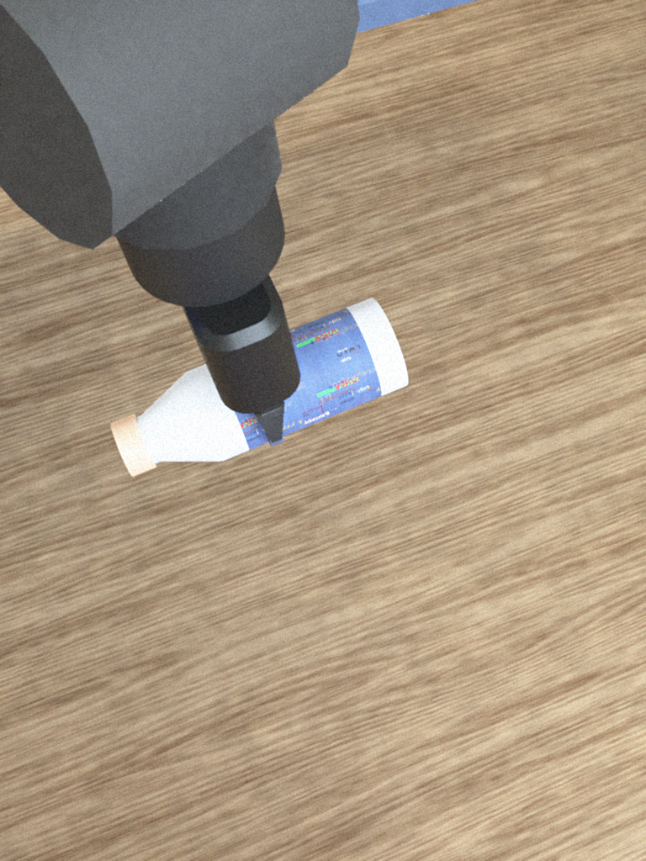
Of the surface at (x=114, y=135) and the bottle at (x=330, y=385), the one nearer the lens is the surface at (x=114, y=135).
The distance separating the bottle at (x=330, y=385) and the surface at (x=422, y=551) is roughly 91 centimeters.
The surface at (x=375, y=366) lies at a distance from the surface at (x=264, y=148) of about 18 centimeters.
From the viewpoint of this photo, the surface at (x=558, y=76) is 196 centimeters away.
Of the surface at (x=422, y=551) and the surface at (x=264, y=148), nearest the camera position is the surface at (x=264, y=148).
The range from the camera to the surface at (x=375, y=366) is 58 centimeters.
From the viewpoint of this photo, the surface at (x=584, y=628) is 141 centimeters away.
